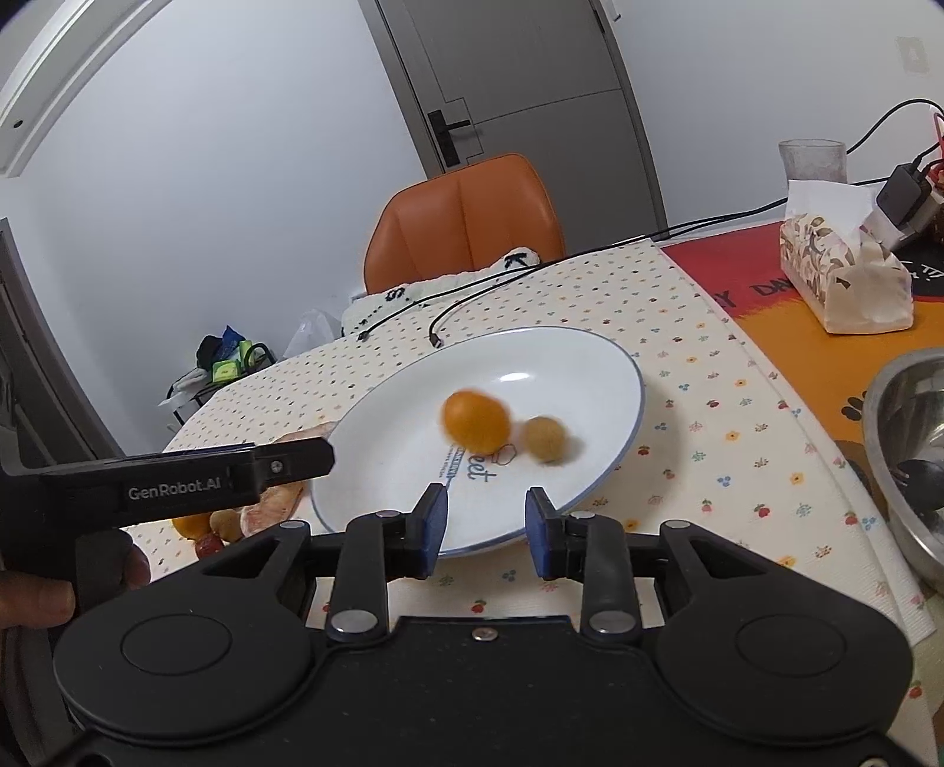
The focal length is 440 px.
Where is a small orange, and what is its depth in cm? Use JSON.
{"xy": [477, 422], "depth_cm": 25.8}
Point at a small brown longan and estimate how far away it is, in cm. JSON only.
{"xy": [546, 438], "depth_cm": 23.8}
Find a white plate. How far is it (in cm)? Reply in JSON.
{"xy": [575, 376], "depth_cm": 28.9}
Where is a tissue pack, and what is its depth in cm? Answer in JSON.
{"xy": [850, 281], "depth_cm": 22.7}
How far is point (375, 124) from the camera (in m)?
1.469
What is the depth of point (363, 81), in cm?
137.1
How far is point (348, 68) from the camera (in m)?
1.337
